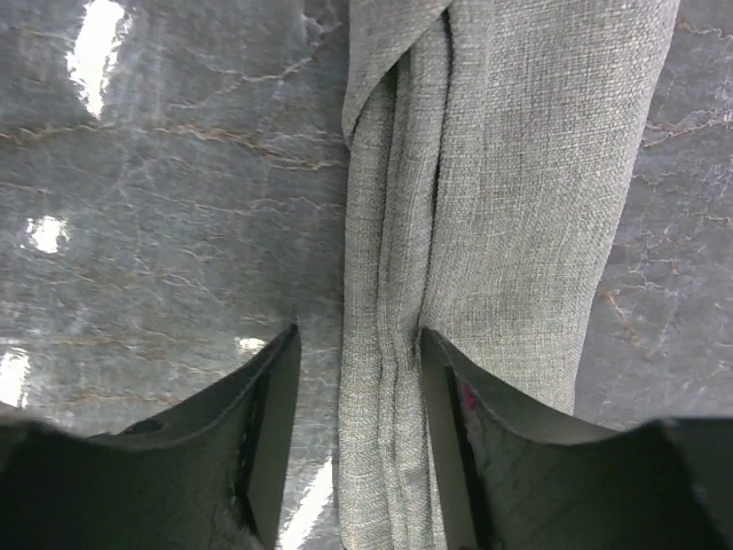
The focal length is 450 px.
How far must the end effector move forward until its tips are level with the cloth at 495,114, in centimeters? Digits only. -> 2.9
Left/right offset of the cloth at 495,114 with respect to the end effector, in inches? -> right 1.5
